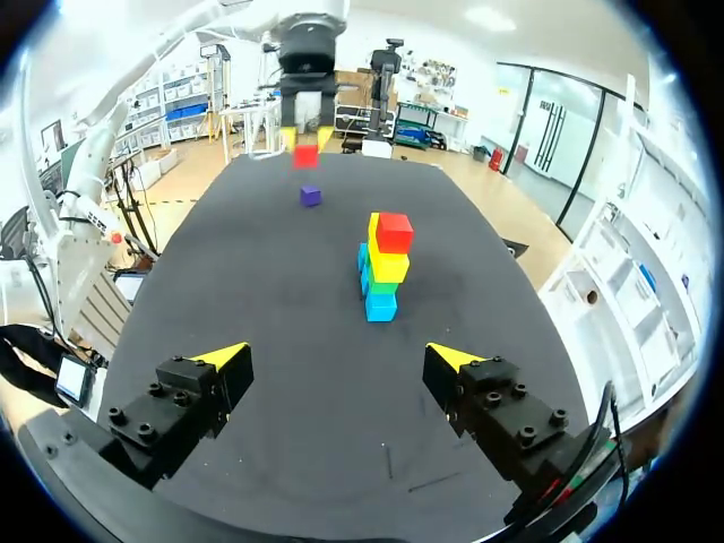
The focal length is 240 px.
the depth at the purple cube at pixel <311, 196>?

17.6 inches.

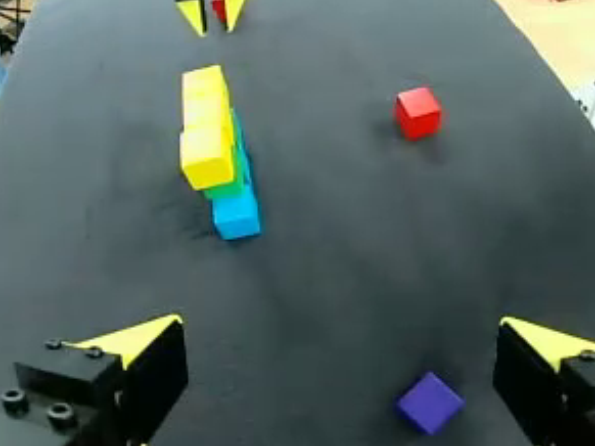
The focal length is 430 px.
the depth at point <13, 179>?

16.3 inches.

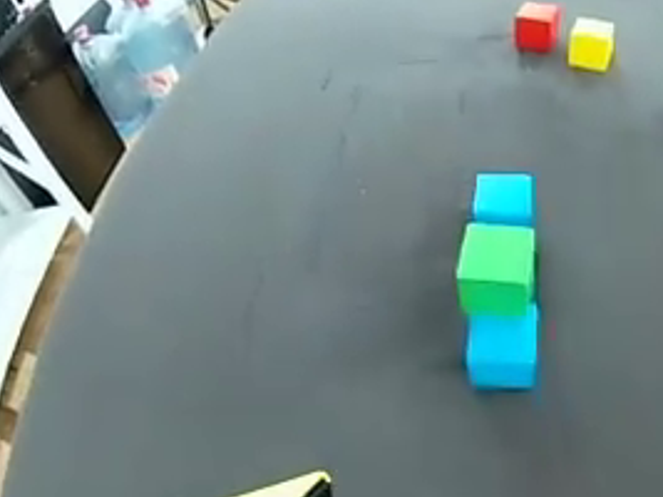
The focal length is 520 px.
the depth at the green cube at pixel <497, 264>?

8.1 inches.

